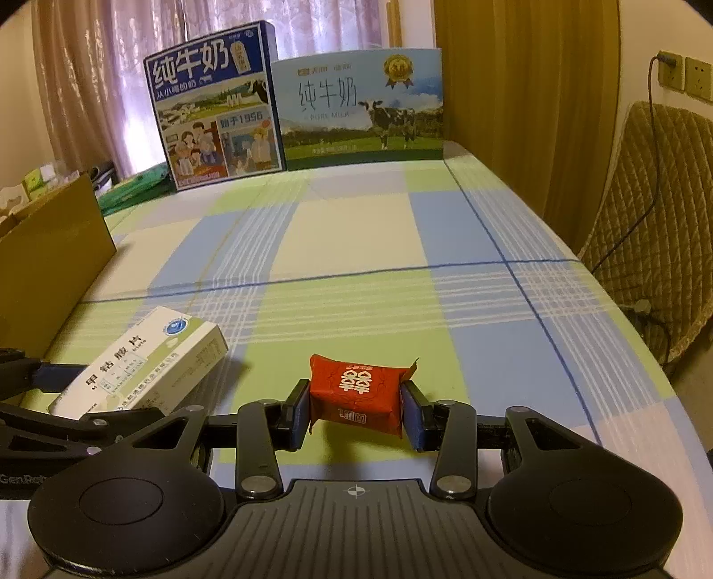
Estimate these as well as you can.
- Of the two, point (396, 154) and point (446, 332), which one is farther back?
- Point (396, 154) lies farther out.
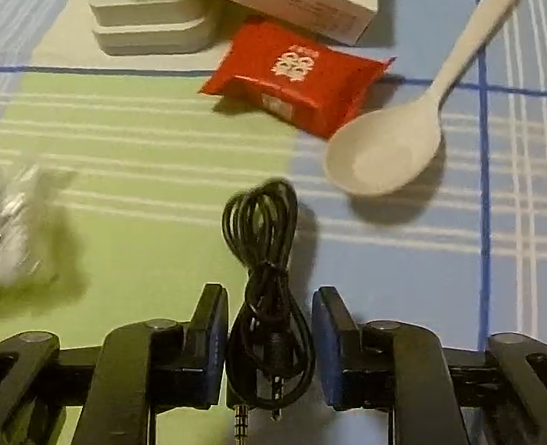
- Of the two, point (3, 292) and point (153, 39), which one is farther back?
- Point (153, 39) lies farther out.
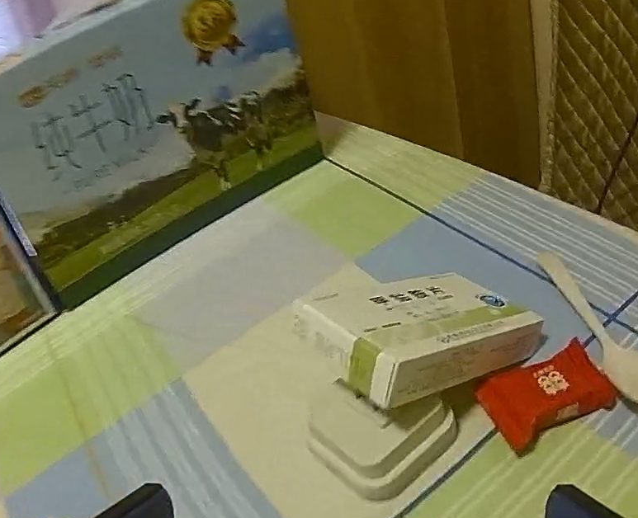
- Of the two, point (363, 371) and point (549, 234), which one is farther back?
- Point (549, 234) lies farther out.
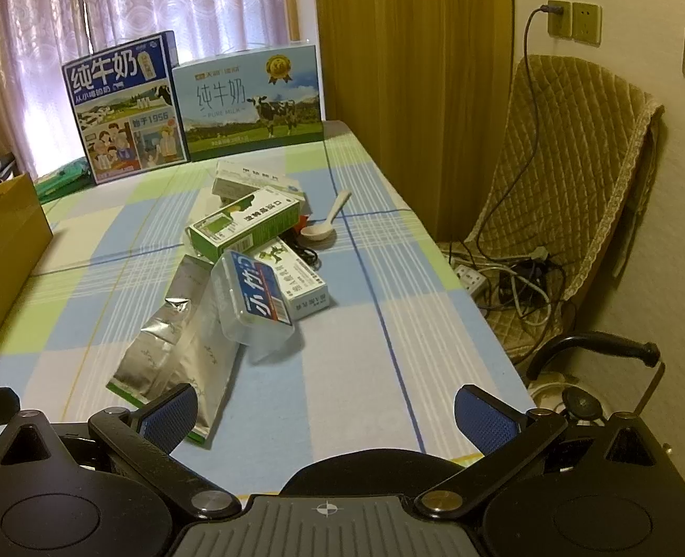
- Of the two, point (425, 184) and point (578, 124), which one is farther back?
- Point (425, 184) lies farther out.
